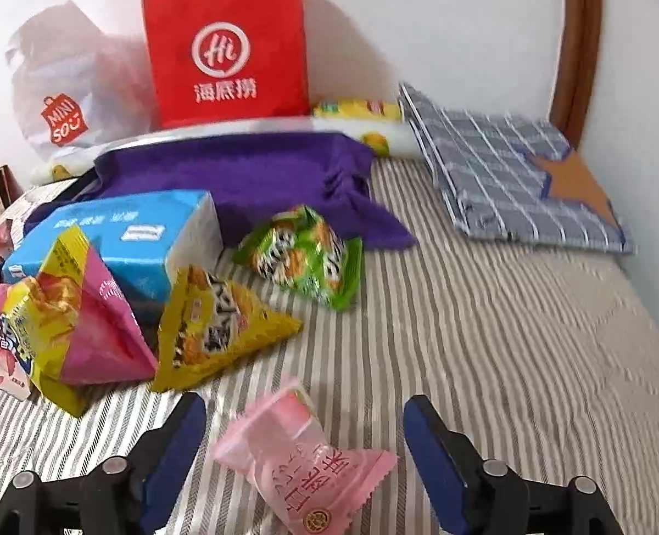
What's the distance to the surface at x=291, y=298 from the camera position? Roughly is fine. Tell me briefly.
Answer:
Estimated at 22 centimeters.
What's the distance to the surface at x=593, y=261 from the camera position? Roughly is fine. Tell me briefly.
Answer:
Estimated at 28 centimeters.
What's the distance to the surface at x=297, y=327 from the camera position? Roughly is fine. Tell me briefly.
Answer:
Estimated at 20 centimeters.
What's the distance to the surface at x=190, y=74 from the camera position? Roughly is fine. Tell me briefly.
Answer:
Estimated at 41 centimeters.
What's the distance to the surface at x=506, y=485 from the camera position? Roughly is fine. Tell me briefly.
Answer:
Estimated at 6 centimeters.
